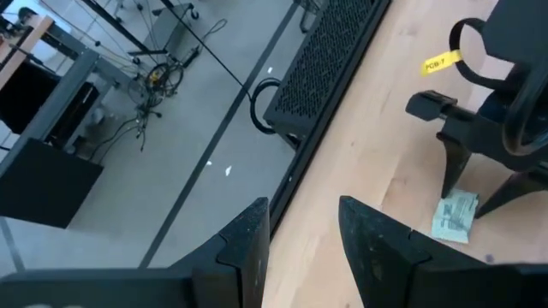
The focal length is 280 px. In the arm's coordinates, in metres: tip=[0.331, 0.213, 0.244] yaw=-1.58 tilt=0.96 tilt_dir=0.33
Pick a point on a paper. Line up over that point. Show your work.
Paper: pixel (454, 216)
Going straight down, the gripper lands at: (384, 277)
Gap right in the image ≈ 0.083 m
Gap up in the image ≈ 0.054 m
Image right, in the arm's axes = (cos(yaw), sin(yaw)) = (cos(-1.58), sin(-1.58)) = (-0.009, -1.000)
Image up, in the arm's axes = (-sin(yaw), cos(yaw)) = (1.000, -0.009)
Move = gap right * image right + gap up * image up = 0.083 * (-0.009, -1.000) + 0.054 * (1.000, -0.009) = (0.053, -0.083) m
Target = tip + move = (0.331, 0.213) + (0.053, -0.083) = (0.384, 0.130) m
Distance to move = sqrt(0.053^2 + (-0.083)^2) = 0.098 m
Lined up to begin with (within 0.02 m)? 0.098 >= 0.02, so no
